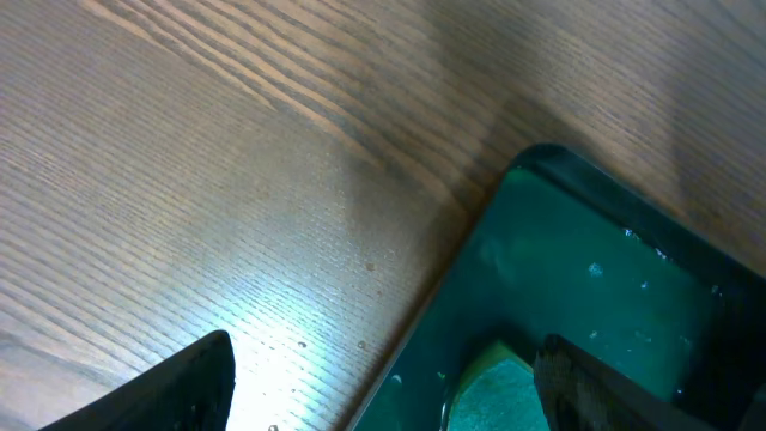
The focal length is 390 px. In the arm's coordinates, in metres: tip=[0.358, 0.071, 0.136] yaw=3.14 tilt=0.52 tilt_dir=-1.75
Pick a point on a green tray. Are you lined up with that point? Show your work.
Green tray: pixel (578, 265)
Where the gripper would land: (359, 283)
Error right in the image ~ 0.141 m
Error up in the image ~ 0.012 m
Image right, in the arm's axes = (cos(yaw), sin(yaw)) = (cos(3.14), sin(3.14)) = (-1.000, 0.002)
Image up, in the arm's axes = (-sin(yaw), cos(yaw)) = (-0.002, -1.000)
Move = error right * image right + error up * image up = 0.141 * (-1.000, 0.002) + 0.012 * (-0.002, -1.000) = (-0.141, -0.012) m
Goal = tip + move = (0.358, 0.071) + (-0.141, -0.012) = (0.217, 0.059) m
Length of the move = sqrt((-0.141)**2 + (-0.012)**2) = 0.142 m
Lined up (within 0.02 m)? 0.142 >= 0.02, so no
